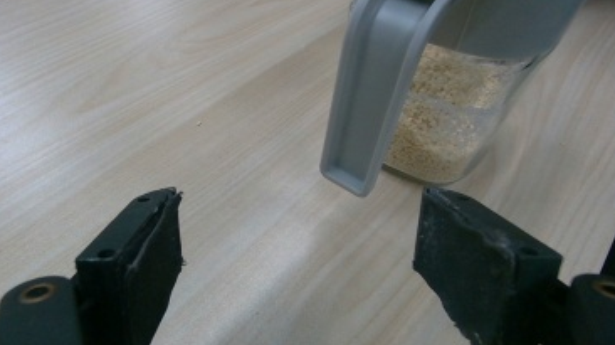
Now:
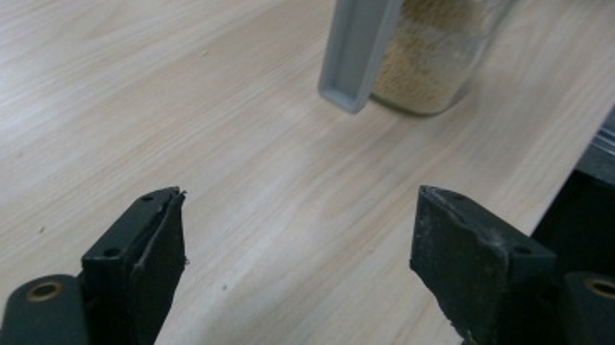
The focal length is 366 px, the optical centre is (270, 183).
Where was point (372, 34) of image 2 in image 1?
[376, 116]
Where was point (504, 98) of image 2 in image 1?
[524, 158]
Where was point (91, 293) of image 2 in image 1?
on the gripper
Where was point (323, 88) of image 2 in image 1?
[326, 167]
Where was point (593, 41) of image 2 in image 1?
[612, 88]
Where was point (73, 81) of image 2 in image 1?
[61, 161]
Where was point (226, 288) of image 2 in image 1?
out of view
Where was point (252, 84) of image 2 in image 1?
[250, 156]
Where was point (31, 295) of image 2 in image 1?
on the gripper
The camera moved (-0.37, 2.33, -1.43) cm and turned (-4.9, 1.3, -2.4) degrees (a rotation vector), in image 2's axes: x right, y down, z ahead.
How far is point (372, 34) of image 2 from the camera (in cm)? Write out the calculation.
Same point in image 1: (376, 116)
Lens distortion: small
Without the rotation = (376, 116) rotated by (4.9, -1.3, 2.4) degrees = (372, 88)
Parallax in y = 88 - 34 = 54 px
Pixels from centre = 88 - 183 = -95 px
Depth = (focal length × move down - pixels from centre × move ahead) / parallax = (366 × 2.33 - (-95) × (-1.43)) / 54 = (852.78 - 135.85) / 54 = 716.93 / 54 = 13.3 cm
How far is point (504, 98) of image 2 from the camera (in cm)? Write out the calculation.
Same point in image 1: (524, 158)
Lens distortion: small
Without the rotation = (524, 158) rotated by (4.9, -1.3, 2.4) degrees = (515, 137)
Parallax in y = 137 - 98 = 39 px
Pixels from centre = 137 - 183 = -46 px
Depth = (focal length × move down - pixels from centre × move ahead) / parallax = (366 × 2.33 - (-46) × (-1.43)) / 39 = (852.78 - 65.78) / 39 = 787 / 39 = 20.2 cm
